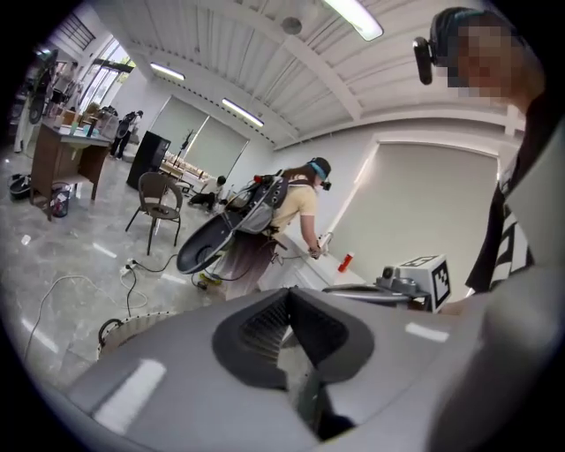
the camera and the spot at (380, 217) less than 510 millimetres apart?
no
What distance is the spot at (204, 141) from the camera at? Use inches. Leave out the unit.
138.4
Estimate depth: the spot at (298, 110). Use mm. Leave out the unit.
2279
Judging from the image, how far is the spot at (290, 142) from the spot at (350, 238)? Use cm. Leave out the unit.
338.0
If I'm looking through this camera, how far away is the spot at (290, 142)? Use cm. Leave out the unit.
354.5
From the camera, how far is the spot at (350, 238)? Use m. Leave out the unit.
1.422
